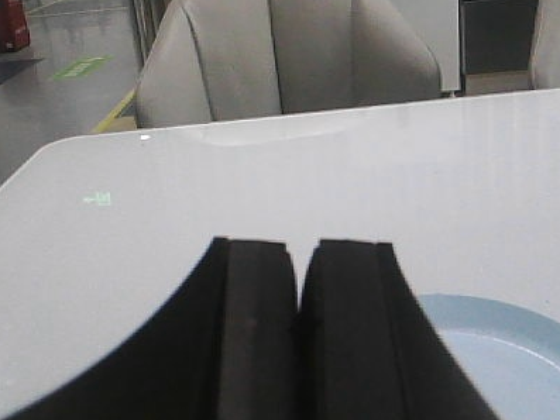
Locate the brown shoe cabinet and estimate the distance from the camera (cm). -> I'd need a view that shows the brown shoe cabinet, and this one doesn't.
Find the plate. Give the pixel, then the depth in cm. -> [542, 391], 38.9cm
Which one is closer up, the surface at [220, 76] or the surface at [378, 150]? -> the surface at [378, 150]
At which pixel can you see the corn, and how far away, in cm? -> I don't see any corn in this image.
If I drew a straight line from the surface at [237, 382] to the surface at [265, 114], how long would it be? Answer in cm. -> 113.4cm
